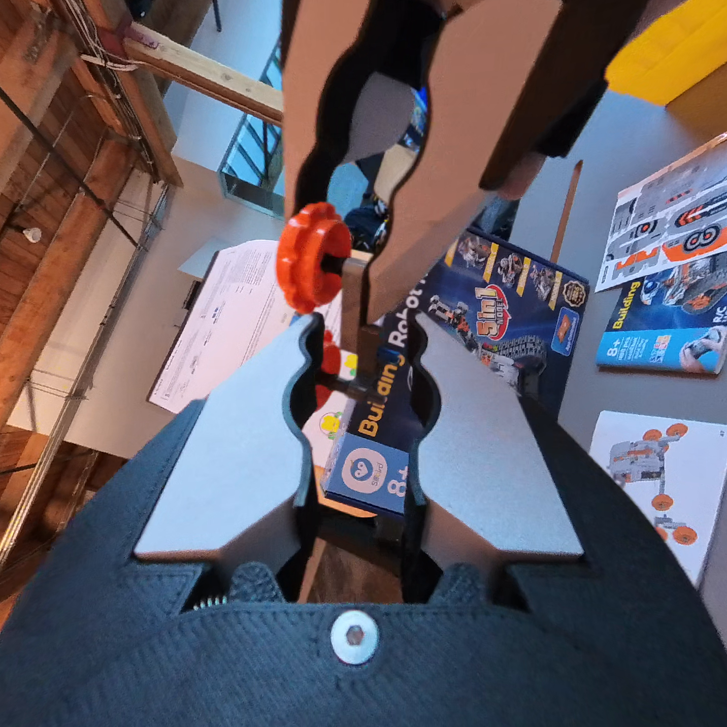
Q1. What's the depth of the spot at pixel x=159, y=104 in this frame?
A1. The spot at pixel x=159, y=104 lies at roughly 352.1 cm from the camera.

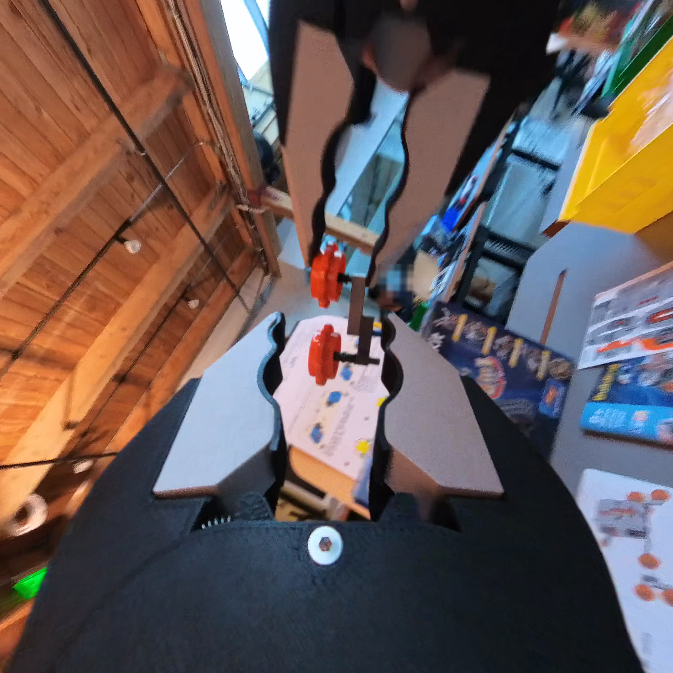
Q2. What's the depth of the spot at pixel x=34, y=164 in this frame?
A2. The spot at pixel x=34, y=164 lies at roughly 193.3 cm from the camera.

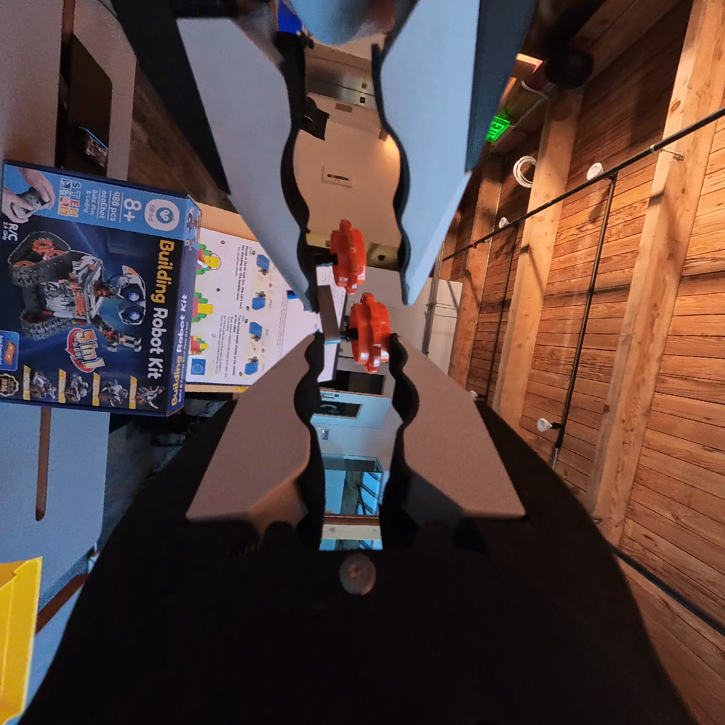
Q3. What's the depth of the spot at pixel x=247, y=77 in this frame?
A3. The spot at pixel x=247, y=77 lies at roughly 8.0 cm from the camera.

